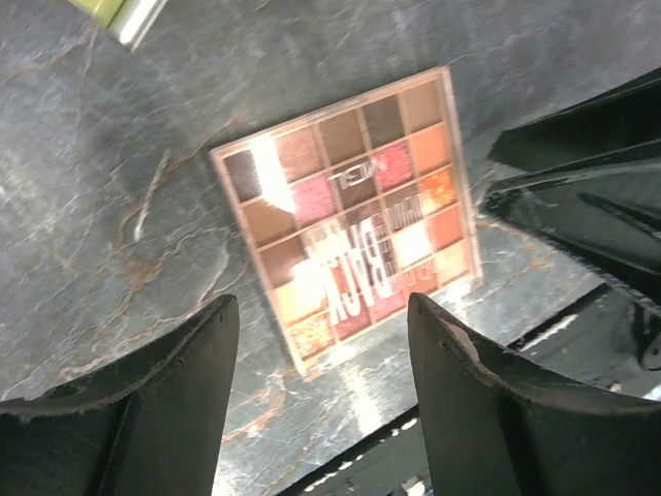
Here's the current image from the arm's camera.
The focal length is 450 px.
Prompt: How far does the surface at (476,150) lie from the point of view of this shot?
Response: 0.213 meters

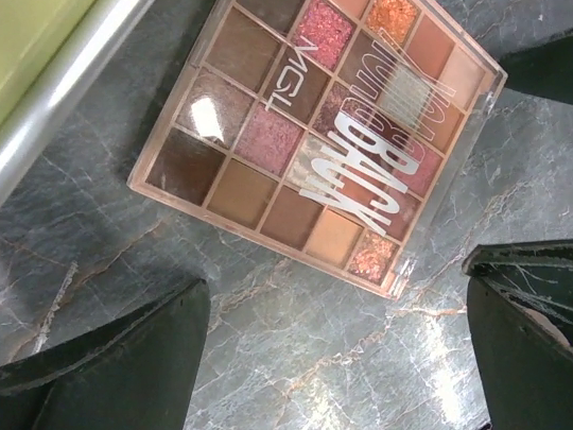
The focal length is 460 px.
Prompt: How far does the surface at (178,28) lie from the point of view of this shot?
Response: 0.138 meters

